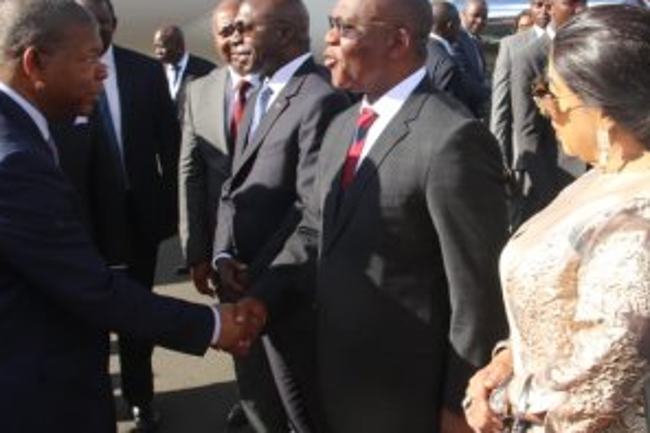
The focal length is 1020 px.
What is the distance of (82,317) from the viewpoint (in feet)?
7.92

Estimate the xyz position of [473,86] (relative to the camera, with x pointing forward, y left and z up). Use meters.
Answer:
(7.33, -1.08, 0.94)

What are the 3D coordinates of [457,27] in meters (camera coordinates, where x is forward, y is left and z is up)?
(7.80, -1.03, 1.46)

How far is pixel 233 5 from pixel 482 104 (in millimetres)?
2702

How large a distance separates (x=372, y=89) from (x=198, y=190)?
2.10 meters

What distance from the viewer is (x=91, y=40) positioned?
261cm

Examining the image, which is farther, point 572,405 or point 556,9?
point 556,9

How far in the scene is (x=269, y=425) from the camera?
14.0 ft

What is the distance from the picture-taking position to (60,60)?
254cm

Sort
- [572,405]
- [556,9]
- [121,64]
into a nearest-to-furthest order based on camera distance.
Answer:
[572,405], [121,64], [556,9]

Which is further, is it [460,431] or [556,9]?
[556,9]

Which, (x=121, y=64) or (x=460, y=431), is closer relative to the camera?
(x=460, y=431)

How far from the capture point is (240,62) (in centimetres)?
442

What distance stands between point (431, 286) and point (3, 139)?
1.05 metres

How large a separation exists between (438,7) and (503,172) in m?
5.29

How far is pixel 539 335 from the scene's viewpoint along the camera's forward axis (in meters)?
1.88

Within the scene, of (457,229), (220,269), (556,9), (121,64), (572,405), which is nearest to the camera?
(572,405)

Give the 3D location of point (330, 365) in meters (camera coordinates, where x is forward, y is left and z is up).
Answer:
(2.66, -0.02, -0.39)

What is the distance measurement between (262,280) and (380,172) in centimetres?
66

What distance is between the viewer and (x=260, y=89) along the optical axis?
13.3 feet

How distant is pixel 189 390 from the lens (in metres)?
5.33

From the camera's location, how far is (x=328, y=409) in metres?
2.69

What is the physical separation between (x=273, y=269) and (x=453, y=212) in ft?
2.74
